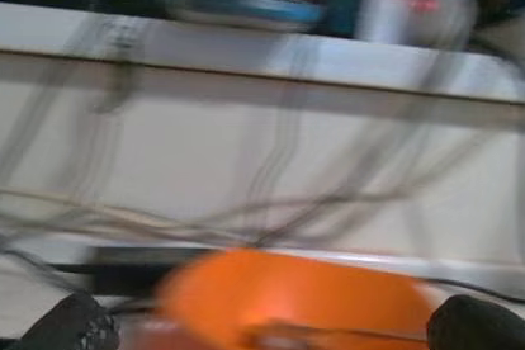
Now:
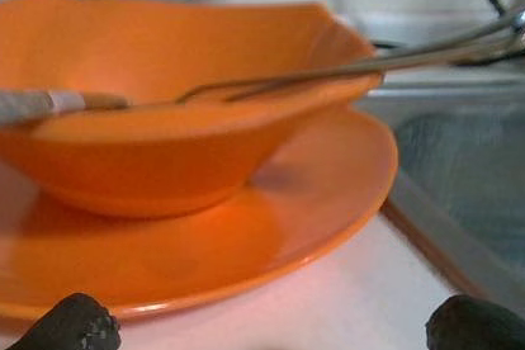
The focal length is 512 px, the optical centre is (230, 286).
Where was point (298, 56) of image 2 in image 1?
[397, 309]
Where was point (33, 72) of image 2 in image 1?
[232, 298]
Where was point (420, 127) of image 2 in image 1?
out of view
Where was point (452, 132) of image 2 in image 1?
out of view
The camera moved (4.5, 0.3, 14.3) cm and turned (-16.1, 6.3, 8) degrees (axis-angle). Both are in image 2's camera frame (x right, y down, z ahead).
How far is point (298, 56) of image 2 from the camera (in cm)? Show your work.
Same point in image 1: (397, 309)
Lens distortion: small
With the camera's turn undone = (397, 309) rotated by (16.1, -6.3, -8) degrees = (332, 145)
Parallax in y = 145 − 56 = 89 px
Pixels from centre = 145 − 286 = -141 px
Depth = (focal length × move down − pixels from centre × move ahead) / parallax = (512 × 0.3 − (-141) × 14.3) / 89 = (153.6 − (-2016.3)) / 89 = 2169.9 / 89 = 24.4 cm
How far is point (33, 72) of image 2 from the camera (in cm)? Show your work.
Same point in image 1: (232, 298)
Lens distortion: small
With the camera's turn undone = (232, 298) rotated by (16.1, -6.3, -8) degrees = (166, 155)
Parallax in x = 166 − 33 = 133 px
Pixels from centre = 166 − 230 = -64 px
Depth = (focal length × move right − pixels from centre × move ahead) / parallax = (512 × 4.5 − (-64) × 14.3) / 133 = (2304 − (-915.2)) / 133 = 3219.2 / 133 = 24.2 cm
